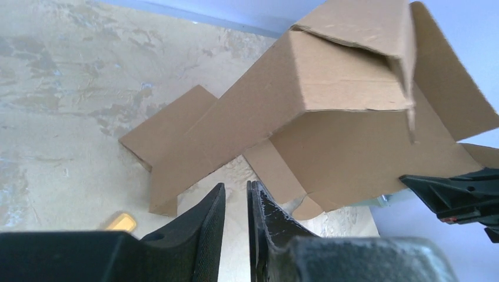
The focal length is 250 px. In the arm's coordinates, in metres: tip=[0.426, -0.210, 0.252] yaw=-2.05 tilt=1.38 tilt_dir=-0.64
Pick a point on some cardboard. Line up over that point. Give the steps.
Cardboard: pixel (376, 73)
Spot straight below the gripper: (131, 229)
Error right in the image ≈ 0.035 m
Error up in the image ≈ 0.051 m
Image right, in the arm's axes = (cos(yaw), sin(yaw)) = (cos(-2.05), sin(-2.05)) = (-0.461, -0.887)
Image up, in the arm's axes = (-sin(yaw), cos(yaw)) = (0.887, -0.461)
Move = error right × image right + error up × image up = 0.035 × (-0.461, -0.887) + 0.051 × (0.887, -0.461) = (0.029, -0.055) m
Goal = tip + move = (0.426, -0.210) + (0.029, -0.055) = (0.455, -0.265) m
Distance to move = √(0.029² + (-0.055)²) = 0.062 m
Already lined up (within 0.02 m)? 0.062 ≥ 0.02, so no
